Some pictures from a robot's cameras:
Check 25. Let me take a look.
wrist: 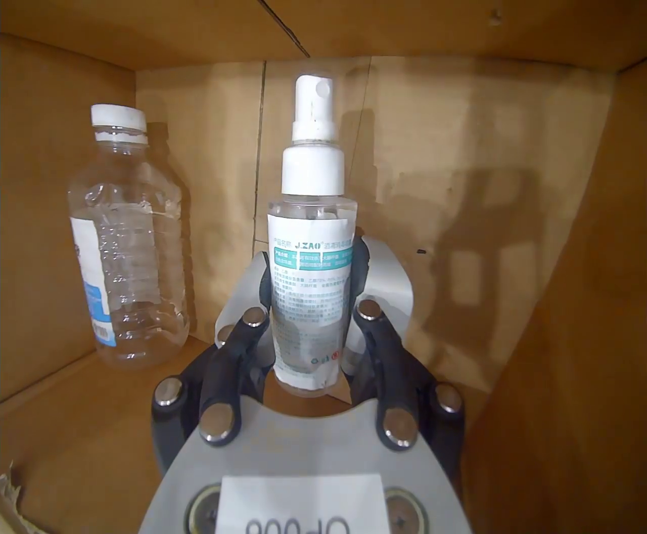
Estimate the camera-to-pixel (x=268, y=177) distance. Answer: Its depth is about 6.0 inches.
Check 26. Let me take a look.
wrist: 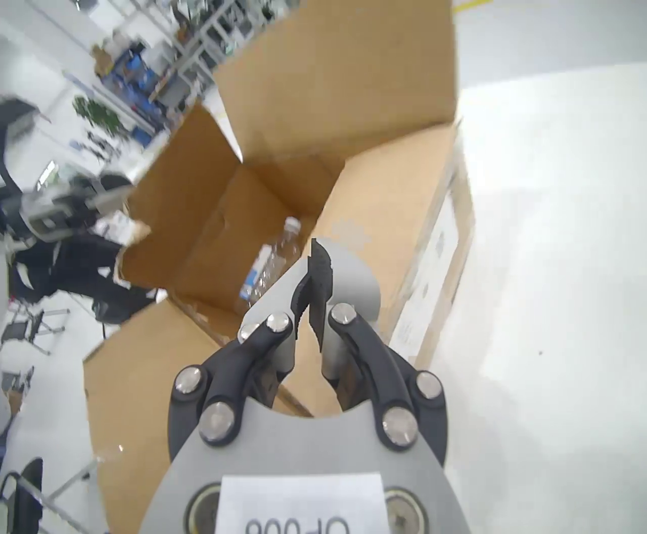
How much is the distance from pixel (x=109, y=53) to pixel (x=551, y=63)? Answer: Estimated: 255.4 inches.
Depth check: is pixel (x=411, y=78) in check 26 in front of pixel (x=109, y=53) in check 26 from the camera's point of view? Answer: yep
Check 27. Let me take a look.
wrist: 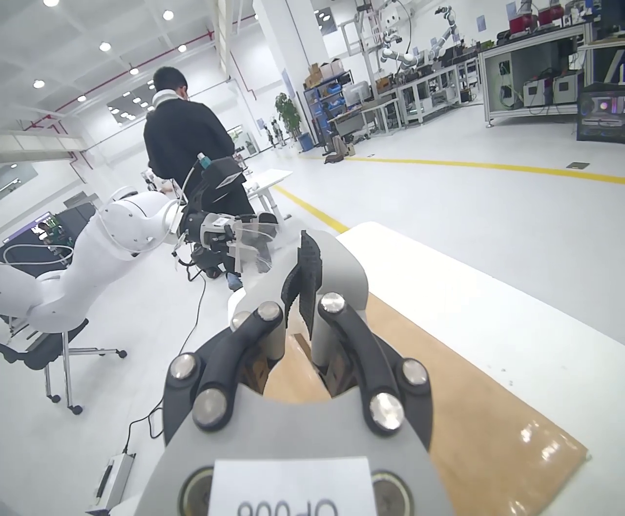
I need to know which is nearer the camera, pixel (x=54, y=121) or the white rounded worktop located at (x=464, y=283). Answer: It looks like the white rounded worktop located at (x=464, y=283) is nearer.
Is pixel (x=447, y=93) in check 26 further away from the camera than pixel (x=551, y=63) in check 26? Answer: nope
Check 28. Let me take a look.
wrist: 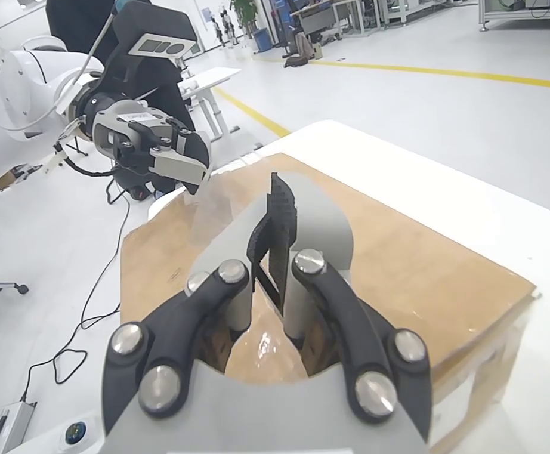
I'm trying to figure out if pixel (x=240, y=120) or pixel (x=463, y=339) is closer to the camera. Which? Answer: Pretty sure it's pixel (x=463, y=339).
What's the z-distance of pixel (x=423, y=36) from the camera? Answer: It's roughly 121.3 inches from the lens.
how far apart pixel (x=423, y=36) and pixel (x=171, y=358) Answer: Close to 164.7 inches.
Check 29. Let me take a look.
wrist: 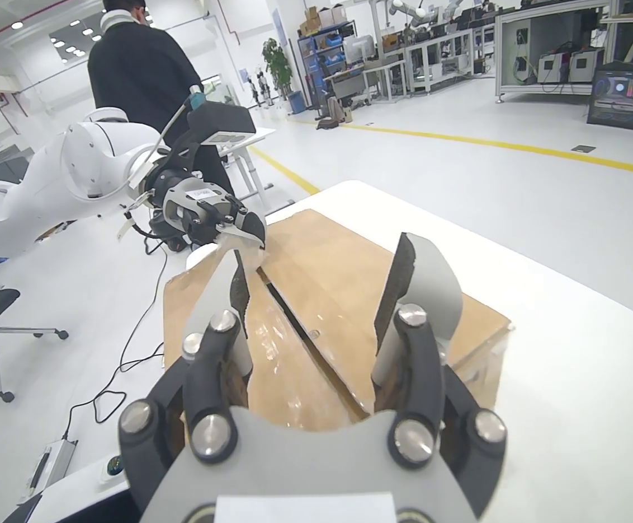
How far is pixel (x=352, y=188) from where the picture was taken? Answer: It's roughly 32.4 inches from the lens.
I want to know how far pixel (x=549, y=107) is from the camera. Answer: I'd say 92.4 inches.
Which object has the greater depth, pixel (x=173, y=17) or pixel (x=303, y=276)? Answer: Pixel (x=173, y=17), it's more distant.
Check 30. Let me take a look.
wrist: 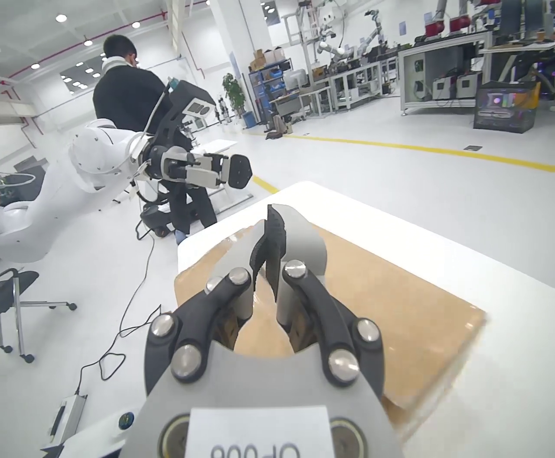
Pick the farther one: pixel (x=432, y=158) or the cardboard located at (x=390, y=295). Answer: It's pixel (x=432, y=158).
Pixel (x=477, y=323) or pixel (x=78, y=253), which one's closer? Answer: I'd say pixel (x=477, y=323).
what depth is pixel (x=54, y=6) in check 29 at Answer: I'd say 172.8 inches.
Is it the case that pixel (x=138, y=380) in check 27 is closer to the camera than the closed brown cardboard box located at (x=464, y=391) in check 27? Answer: nope
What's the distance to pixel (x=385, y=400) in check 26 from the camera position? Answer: Roughly 2.4 inches.
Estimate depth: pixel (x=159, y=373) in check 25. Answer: I'd say 7.4 inches.
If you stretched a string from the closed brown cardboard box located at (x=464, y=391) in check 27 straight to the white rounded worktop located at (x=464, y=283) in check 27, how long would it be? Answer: Close to 13.7 inches.
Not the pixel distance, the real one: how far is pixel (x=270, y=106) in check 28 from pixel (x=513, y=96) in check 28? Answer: Somewhere around 84.7 inches.
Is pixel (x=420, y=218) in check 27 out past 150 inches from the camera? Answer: nope
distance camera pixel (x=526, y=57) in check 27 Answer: The depth is 83.5 inches.
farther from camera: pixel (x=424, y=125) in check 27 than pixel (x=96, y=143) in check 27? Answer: nope
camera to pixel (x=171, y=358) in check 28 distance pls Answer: It's roughly 2.6 inches from the lens.
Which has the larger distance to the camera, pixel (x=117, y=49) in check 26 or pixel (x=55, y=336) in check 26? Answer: That's pixel (x=117, y=49) in check 26.
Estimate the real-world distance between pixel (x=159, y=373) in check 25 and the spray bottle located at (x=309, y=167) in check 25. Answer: ~7.9 inches
